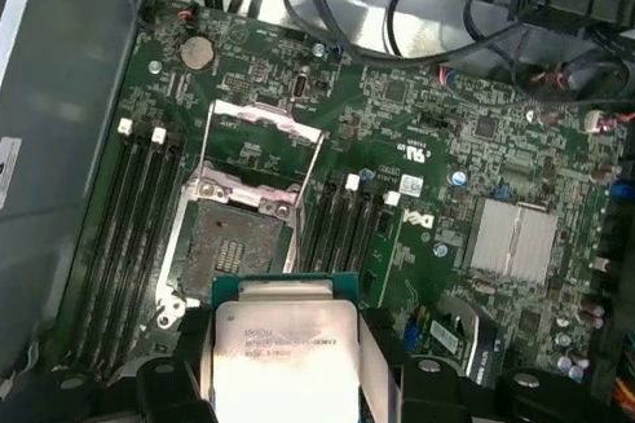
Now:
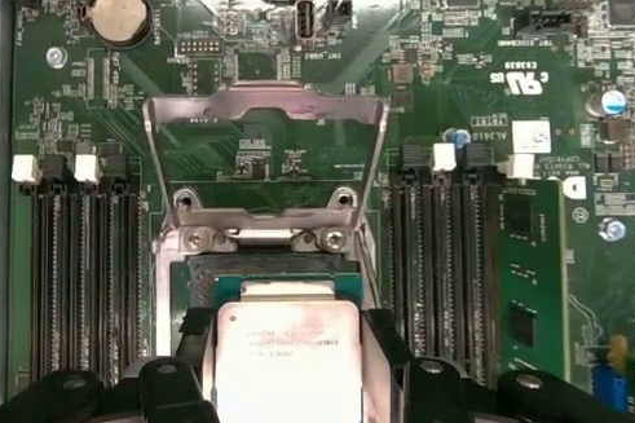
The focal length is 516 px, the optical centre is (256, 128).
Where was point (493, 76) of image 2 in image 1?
[398, 145]
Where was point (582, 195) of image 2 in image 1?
[429, 226]
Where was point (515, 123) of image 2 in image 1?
[404, 175]
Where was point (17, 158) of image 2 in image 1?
[123, 119]
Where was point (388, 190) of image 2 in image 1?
[321, 193]
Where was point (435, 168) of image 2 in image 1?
[346, 187]
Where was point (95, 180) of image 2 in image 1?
[161, 142]
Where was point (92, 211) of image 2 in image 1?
[152, 160]
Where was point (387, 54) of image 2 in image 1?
[342, 116]
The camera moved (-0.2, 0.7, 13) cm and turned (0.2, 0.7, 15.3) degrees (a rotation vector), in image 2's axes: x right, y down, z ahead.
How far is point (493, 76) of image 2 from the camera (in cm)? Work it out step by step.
Match in image 1: (398, 145)
Lens distortion: small
Without the rotation = (398, 145) rotated by (-0.2, -0.7, -15.3) degrees = (391, 110)
Disparity in x = 391 - 493 = -102 px
Pixels from centre = 391 - 256 = 135 px
Depth = (focal length * move right - pixels from centre * move ahead) / disparity = (516 * (-0.2) - 135 * 13) / (-102) = (-103.2 - 1755) / (-102) = -1858.2 / (-102) = 18.2 cm
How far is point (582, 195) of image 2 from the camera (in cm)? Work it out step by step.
Match in image 1: (429, 226)
Lens distortion: small
Without the rotation = (429, 226) rotated by (-0.2, -0.7, -15.3) degrees = (442, 179)
Disparity in x = 442 - 582 = -140 px
Pixels from centre = 442 - 256 = 186 px
Depth = (focal length * move right - pixels from centre * move ahead) / disparity = (516 * (-0.2) - 186 * 13) / (-140) = (-103.2 - 2418) / (-140) = -2521.2 / (-140) = 18.0 cm
